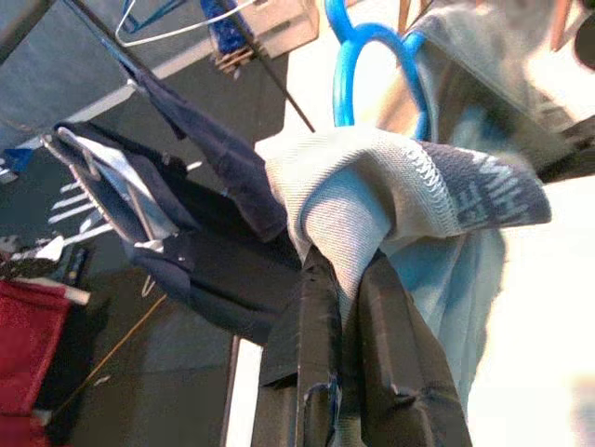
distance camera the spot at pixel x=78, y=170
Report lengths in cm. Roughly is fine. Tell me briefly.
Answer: The spot at pixel x=78, y=170 lies at roughly 50 centimetres from the camera.
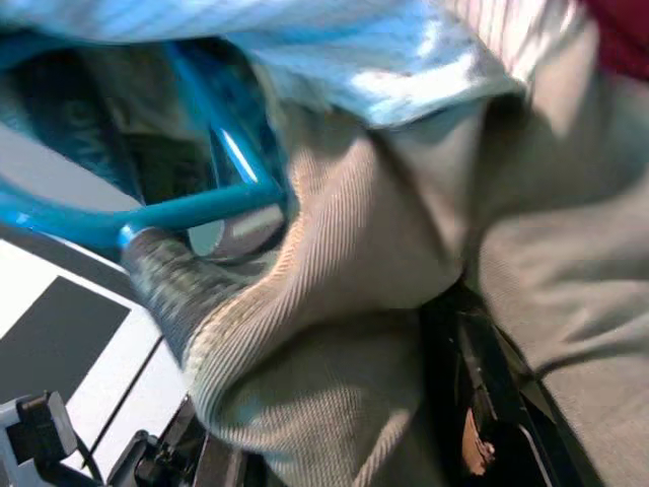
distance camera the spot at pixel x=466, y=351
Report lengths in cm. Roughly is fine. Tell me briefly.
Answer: The spot at pixel x=466, y=351 lies at roughly 8 centimetres from the camera.
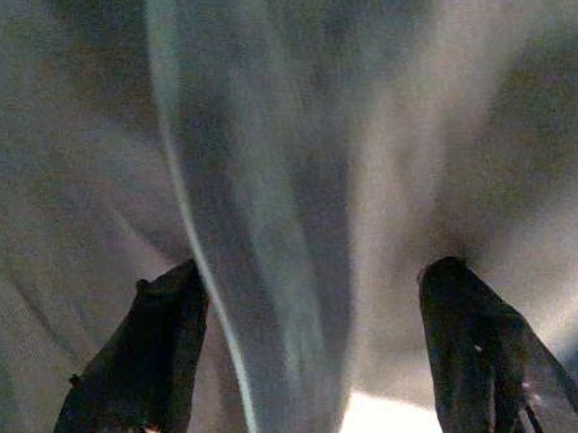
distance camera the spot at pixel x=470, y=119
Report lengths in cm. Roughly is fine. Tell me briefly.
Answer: The spot at pixel x=470, y=119 lies at roughly 8 centimetres from the camera.
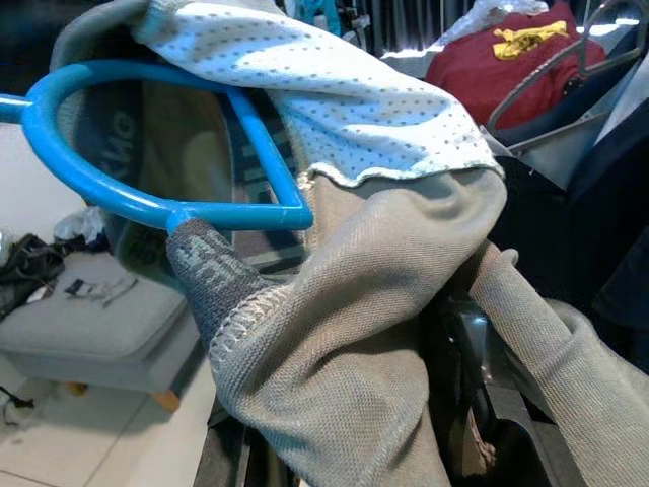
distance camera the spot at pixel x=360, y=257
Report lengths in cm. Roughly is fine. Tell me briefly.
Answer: The spot at pixel x=360, y=257 lies at roughly 7 centimetres from the camera.
